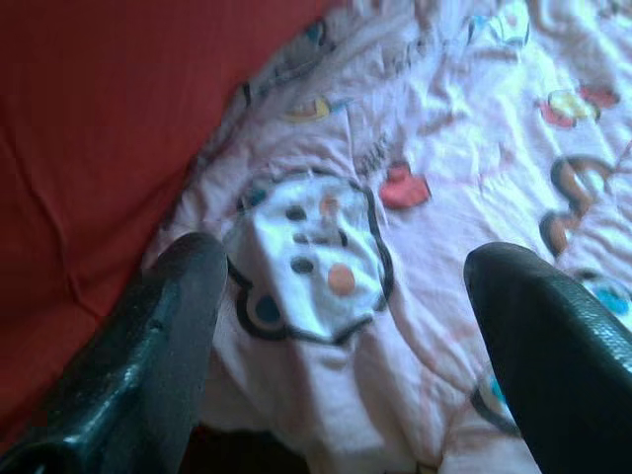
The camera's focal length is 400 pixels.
### Would you say the spot at x=321, y=354 is behind the spot at x=576, y=36, depth-wise, from the camera's view?
1) No
2) Yes
1)

### Where along the depth axis is the spot at x=396, y=130, counting from the camera?
1) 480 millimetres
2) 294 millimetres
3) 783 millimetres
4) 180 millimetres
1)

### When you look at this picture and think about how far things are from the camera, which would you say is nearer, the spot at x=393, y=453 or the spot at x=544, y=96?
1) the spot at x=393, y=453
2) the spot at x=544, y=96
1)

### Please compare the spot at x=371, y=31 and the spot at x=565, y=383 and say which is nearer to the camera.
1) the spot at x=565, y=383
2) the spot at x=371, y=31
1)

### Find the distance between the spot at x=544, y=96 and the spot at x=393, y=453.
1) 1331 millimetres
2) 502 millimetres
3) 817 millimetres
4) 308 millimetres
2)

